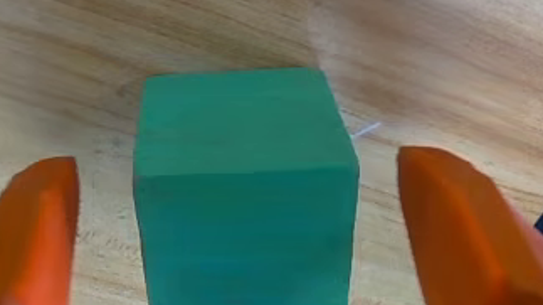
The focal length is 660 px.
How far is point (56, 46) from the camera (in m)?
0.15
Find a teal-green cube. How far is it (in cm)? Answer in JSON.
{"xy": [246, 172], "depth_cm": 11.3}
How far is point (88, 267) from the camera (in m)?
0.18
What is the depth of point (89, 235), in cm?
17.5
